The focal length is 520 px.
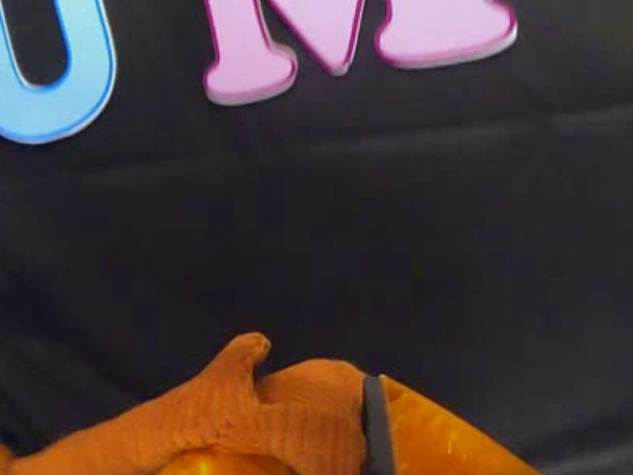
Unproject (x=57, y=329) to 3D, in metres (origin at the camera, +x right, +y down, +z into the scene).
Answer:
(-0.475, 0.211, 0.840)

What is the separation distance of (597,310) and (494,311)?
14.5 cm

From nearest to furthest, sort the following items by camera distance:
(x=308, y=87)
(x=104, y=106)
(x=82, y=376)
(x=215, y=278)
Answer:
(x=308, y=87)
(x=104, y=106)
(x=215, y=278)
(x=82, y=376)

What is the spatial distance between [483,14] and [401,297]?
1.309 feet

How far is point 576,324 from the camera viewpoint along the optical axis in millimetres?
620

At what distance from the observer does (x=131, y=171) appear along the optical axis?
24.63 inches

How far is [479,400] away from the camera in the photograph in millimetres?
728

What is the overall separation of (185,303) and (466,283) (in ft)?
1.30

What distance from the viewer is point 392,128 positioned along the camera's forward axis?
1.728 feet

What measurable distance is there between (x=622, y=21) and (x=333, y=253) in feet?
1.49

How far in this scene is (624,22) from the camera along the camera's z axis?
0.40 meters

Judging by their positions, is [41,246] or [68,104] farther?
[41,246]

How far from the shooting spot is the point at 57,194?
672 mm

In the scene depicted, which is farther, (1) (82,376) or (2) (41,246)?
(1) (82,376)

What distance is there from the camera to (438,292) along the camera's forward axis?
629 millimetres

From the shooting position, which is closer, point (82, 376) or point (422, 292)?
point (422, 292)

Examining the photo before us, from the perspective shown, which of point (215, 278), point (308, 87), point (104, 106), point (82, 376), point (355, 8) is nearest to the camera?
point (355, 8)

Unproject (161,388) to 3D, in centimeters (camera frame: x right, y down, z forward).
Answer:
(-27.9, 32.3, 86.0)

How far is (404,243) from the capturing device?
1.969 ft

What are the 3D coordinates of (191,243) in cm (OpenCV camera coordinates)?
(-16.6, 1.3, 66.5)

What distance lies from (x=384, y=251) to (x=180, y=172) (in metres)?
0.28

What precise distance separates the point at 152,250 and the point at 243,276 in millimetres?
137

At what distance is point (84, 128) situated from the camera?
607 millimetres
